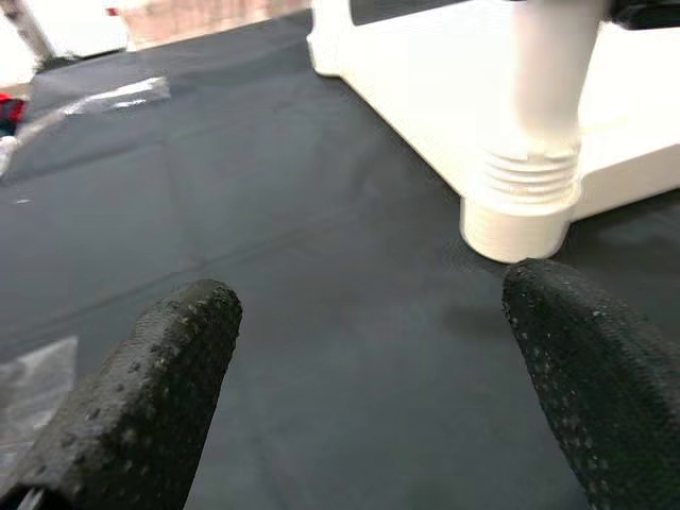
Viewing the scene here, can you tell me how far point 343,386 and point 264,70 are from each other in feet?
1.398

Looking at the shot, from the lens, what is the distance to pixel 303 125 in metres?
0.395

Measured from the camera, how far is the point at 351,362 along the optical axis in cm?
21.3

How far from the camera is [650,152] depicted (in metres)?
0.243

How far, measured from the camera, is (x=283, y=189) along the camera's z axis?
325mm

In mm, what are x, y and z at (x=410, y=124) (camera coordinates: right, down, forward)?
(51, -101, 341)

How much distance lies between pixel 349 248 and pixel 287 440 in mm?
122

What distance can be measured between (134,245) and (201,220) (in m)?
0.048

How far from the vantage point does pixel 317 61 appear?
1.586 ft

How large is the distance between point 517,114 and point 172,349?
193mm

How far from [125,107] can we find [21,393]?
354 millimetres

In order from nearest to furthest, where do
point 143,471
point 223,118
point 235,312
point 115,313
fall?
1. point 143,471
2. point 235,312
3. point 115,313
4. point 223,118

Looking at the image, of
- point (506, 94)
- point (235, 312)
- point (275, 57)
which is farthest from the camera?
point (275, 57)

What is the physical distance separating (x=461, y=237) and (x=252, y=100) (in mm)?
290

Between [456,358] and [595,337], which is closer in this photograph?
[595,337]

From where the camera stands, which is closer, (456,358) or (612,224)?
(456,358)

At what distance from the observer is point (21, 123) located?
1.582ft

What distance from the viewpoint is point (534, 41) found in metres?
0.182

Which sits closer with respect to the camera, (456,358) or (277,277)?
(456,358)

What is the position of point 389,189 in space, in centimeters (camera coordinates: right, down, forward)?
(3.2, -4.6, 31.1)

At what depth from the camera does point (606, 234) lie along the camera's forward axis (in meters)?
0.255

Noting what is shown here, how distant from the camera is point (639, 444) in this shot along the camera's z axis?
0.061 metres

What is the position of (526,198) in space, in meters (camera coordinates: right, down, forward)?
(0.093, -0.028, 0.221)
